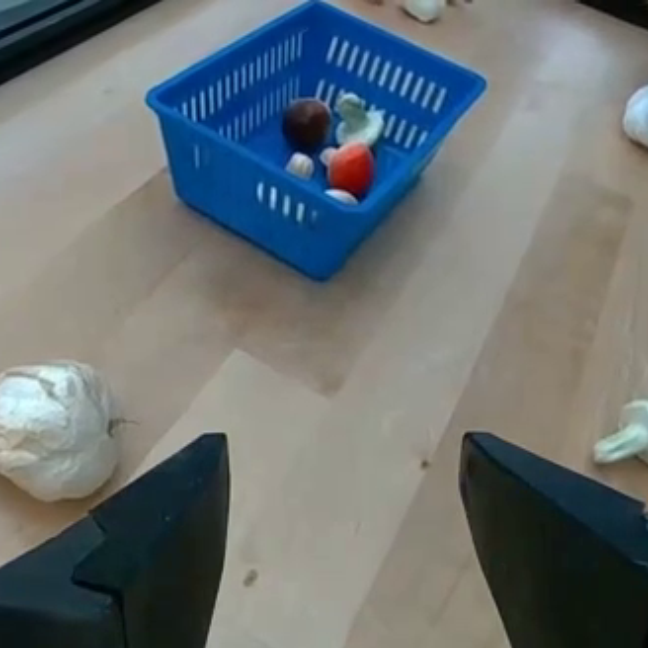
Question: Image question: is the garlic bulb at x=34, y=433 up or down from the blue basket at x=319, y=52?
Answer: down

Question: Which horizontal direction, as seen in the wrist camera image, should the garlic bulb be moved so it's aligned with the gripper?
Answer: right

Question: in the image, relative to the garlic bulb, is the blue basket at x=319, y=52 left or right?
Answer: right

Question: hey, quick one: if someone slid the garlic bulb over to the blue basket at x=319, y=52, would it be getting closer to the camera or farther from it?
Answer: farther

